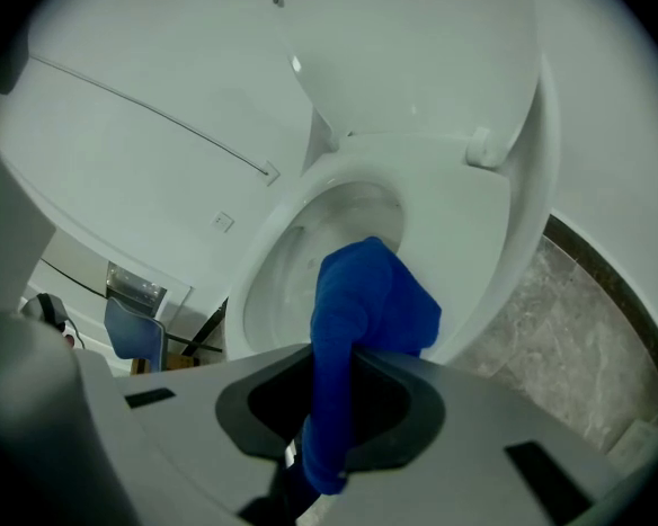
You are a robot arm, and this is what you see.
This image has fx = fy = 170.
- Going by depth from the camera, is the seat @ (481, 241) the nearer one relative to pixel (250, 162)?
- Yes
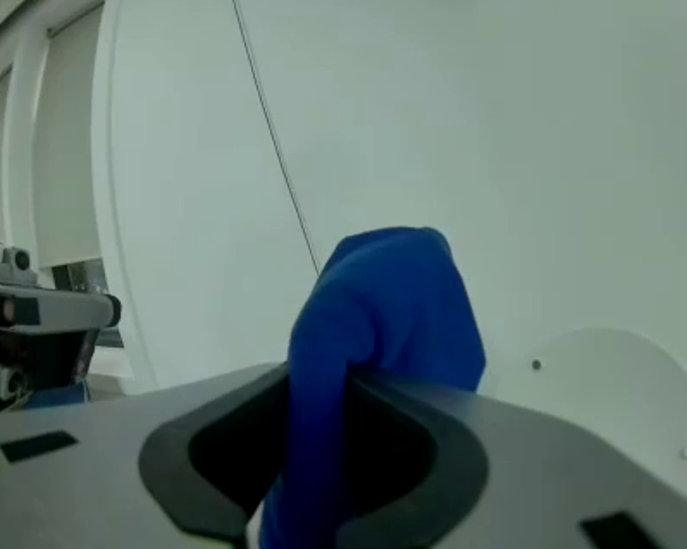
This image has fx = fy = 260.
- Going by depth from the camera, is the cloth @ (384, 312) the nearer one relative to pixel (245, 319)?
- Yes
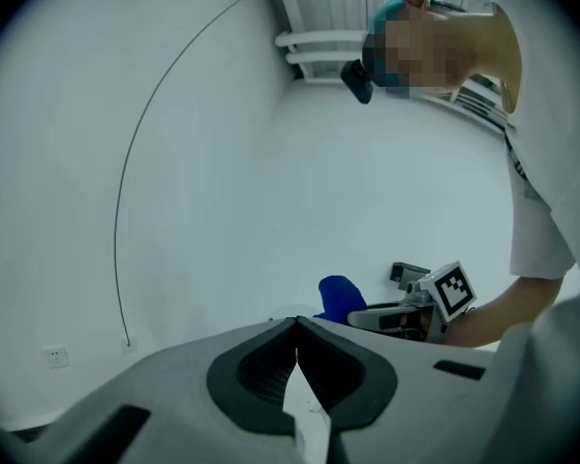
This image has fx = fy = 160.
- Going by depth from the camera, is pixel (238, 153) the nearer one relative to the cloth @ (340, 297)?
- No
